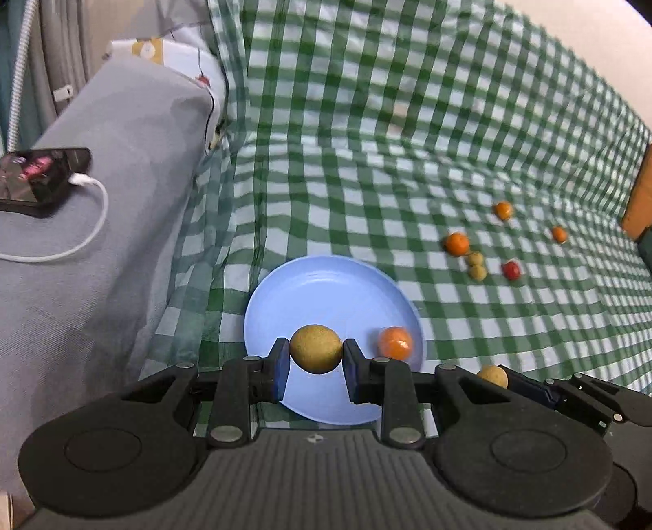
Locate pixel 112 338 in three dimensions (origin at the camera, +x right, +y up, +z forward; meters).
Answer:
(-0.176, -0.056, 0.213)

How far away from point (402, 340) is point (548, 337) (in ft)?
0.99

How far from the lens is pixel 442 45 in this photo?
0.45m

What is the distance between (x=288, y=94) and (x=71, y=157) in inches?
17.42

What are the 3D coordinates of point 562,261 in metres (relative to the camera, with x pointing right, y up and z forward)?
(0.535, 0.024, 0.504)

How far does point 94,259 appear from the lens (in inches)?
7.60

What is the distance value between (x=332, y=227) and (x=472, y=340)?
0.25 metres

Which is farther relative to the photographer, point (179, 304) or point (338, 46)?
point (338, 46)

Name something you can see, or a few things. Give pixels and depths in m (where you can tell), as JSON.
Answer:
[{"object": "blue plate", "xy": [326, 291], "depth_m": 0.359}, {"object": "orange fruit", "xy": [394, 343], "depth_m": 0.307}, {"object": "phone", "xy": [40, 180]}, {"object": "green checked cloth", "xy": [367, 163], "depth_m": 0.537}, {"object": "grey cushion", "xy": [122, 244], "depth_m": 0.227}, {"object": "yellow-brown round fruit", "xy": [316, 345], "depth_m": 0.136}]

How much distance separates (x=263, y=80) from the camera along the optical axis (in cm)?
48.5

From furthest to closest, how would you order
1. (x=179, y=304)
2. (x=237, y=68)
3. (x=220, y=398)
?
1. (x=237, y=68)
2. (x=179, y=304)
3. (x=220, y=398)

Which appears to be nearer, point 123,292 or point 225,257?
point 123,292

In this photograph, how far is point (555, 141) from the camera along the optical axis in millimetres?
573

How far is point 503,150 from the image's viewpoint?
2.019ft

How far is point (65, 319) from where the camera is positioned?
158mm

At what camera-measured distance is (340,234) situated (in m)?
0.43

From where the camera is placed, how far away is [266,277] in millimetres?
329

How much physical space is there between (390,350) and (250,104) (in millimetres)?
501
